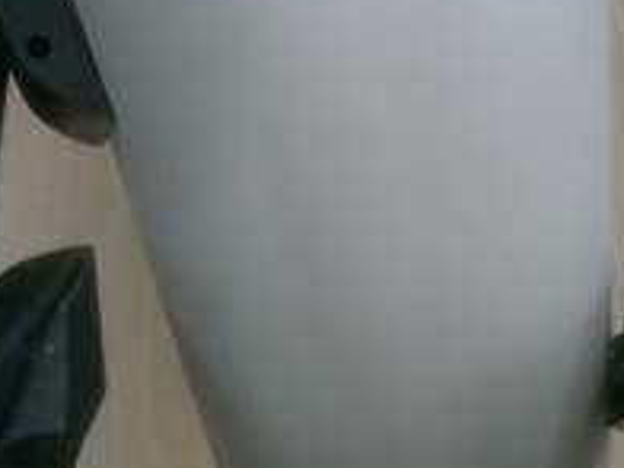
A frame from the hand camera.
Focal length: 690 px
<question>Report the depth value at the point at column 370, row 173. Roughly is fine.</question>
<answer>Looks like 7 cm.</answer>
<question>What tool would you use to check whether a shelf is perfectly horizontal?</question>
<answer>A spirit level</answer>
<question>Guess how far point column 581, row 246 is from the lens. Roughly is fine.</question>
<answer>About 8 cm from the camera.</answer>
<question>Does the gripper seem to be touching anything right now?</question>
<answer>The dark part at the upper left appears to be up against the large grey object, though it's hard to tell whether it's really gripping it.</answer>
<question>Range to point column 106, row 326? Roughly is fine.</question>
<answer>Approximately 19 cm.</answer>
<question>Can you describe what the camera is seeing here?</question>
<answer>A large, smooth grey object with a tapering left side fills most of the view. Behind it is a light, wood-like surface, and dark parts that look like pieces of a gripper show at the left and right edges.</answer>
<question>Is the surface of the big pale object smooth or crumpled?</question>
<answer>Smooth</answer>
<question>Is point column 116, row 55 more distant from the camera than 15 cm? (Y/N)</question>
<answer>N</answer>
